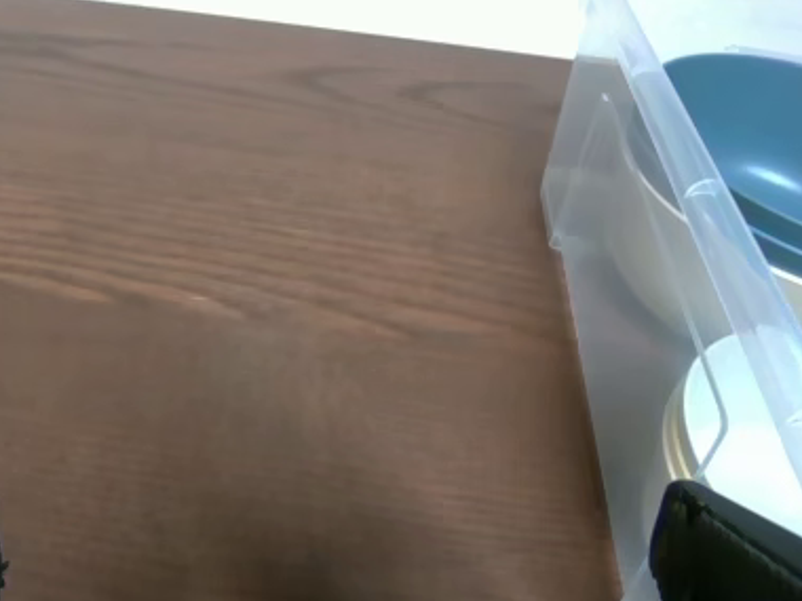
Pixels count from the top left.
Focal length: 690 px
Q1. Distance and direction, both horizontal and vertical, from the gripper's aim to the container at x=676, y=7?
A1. 19 centimeters right, then 4 centimeters up

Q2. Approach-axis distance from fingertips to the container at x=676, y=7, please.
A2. 32 centimeters

